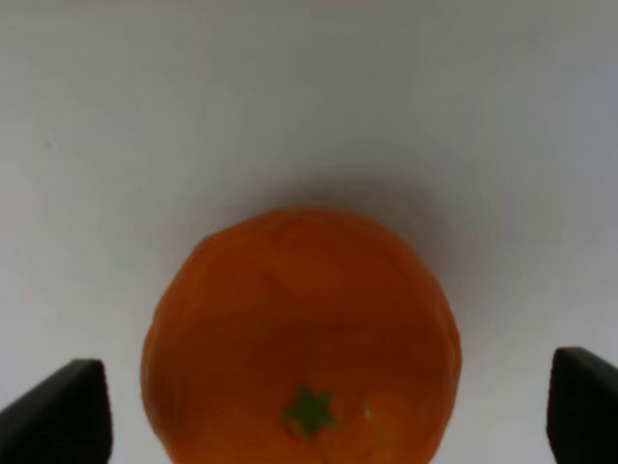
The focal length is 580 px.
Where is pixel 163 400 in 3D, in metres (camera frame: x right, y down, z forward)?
(-0.032, 0.036, 0.130)

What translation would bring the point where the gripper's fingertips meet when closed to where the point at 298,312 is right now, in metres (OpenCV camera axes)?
(-0.007, -0.014, 0.006)

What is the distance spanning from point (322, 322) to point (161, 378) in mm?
38

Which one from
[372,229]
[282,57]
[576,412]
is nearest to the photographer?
[576,412]

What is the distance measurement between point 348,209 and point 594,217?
74mm

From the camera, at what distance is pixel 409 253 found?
0.14 m

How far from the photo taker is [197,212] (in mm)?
175

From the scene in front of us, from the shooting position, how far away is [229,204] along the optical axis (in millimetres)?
175

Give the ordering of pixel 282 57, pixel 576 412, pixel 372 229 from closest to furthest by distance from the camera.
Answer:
pixel 576 412 < pixel 372 229 < pixel 282 57

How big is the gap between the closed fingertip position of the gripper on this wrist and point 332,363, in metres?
0.005

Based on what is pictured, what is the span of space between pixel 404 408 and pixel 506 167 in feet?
0.28

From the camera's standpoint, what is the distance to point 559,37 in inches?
6.61

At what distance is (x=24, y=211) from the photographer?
0.573 ft

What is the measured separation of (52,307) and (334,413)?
10.2cm

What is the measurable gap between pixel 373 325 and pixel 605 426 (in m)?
0.05

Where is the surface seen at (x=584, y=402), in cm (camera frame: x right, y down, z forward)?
(4.9, 2.9, 10.4)

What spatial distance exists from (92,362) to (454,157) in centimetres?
11.4

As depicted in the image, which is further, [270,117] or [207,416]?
[270,117]

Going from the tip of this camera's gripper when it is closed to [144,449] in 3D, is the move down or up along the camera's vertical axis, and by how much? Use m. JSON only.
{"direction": "down", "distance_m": 0.037}

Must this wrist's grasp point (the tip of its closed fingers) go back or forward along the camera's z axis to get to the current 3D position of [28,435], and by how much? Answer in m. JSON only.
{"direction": "back", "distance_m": 0.029}

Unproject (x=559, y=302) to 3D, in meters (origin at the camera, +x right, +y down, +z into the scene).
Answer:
(0.077, 0.020, 0.180)

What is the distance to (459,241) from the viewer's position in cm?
17.7

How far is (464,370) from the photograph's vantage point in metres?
0.18

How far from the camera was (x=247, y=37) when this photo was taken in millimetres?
167

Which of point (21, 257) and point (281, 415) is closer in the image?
point (281, 415)

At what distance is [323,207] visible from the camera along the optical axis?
175 mm
